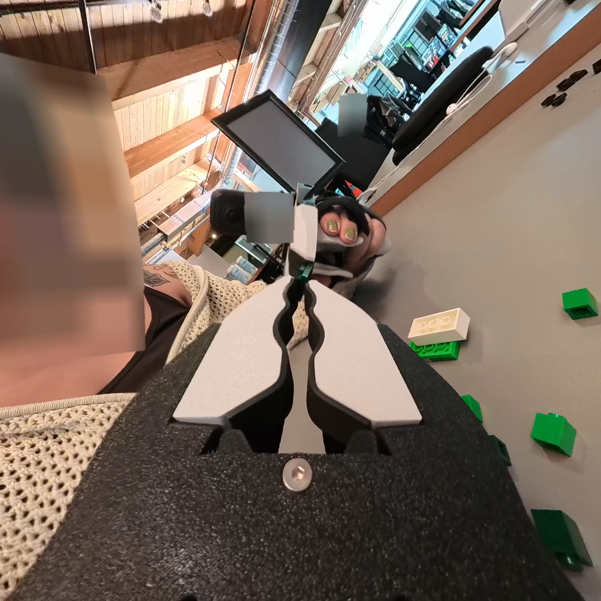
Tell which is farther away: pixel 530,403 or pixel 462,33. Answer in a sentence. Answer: Of pixel 530,403 and pixel 462,33, the camera is farther from pixel 462,33.
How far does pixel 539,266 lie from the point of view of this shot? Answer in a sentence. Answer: Seen from the camera, pixel 539,266 lies at a depth of 5.6 in.
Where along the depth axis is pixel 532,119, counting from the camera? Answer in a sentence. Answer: Pixel 532,119 has a depth from the camera of 10.0 in.
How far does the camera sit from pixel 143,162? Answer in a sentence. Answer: From the lens, pixel 143,162 is about 160.5 in away.
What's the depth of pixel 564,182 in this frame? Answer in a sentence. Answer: The depth at pixel 564,182 is 6.6 in.
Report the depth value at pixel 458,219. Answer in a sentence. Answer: Measured from the camera, pixel 458,219 is 9.7 in away.
